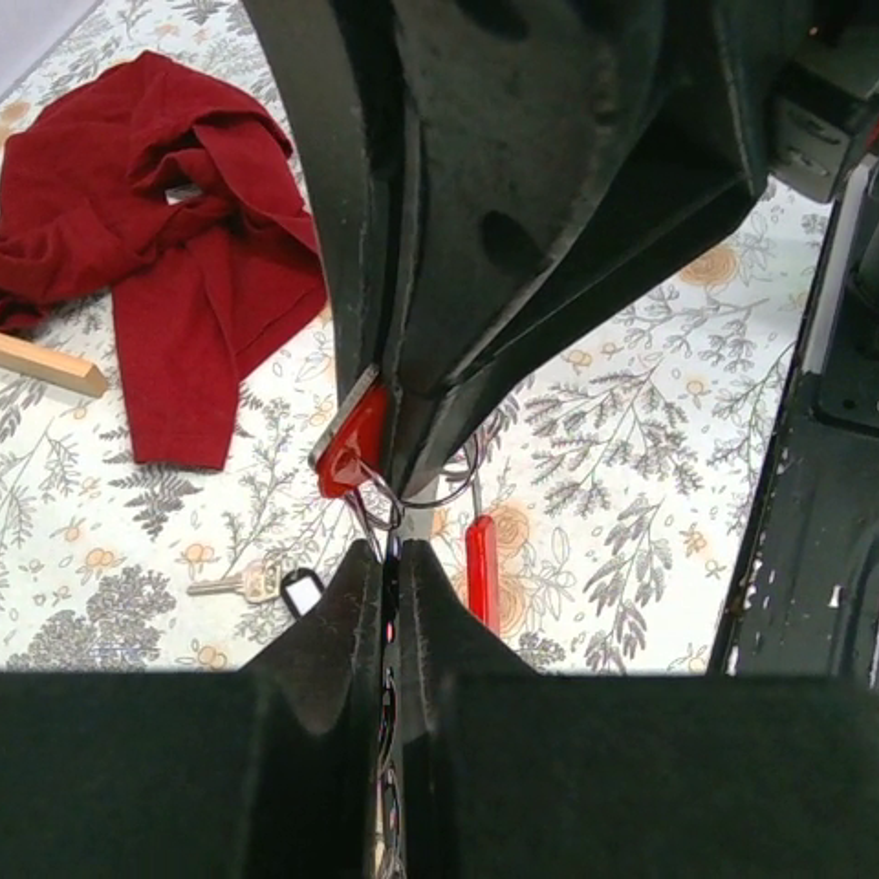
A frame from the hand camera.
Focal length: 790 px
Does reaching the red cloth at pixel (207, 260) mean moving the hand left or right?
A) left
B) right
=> A
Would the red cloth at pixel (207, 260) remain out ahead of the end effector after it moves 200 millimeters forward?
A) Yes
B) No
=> A
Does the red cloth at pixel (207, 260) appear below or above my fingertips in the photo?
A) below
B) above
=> B
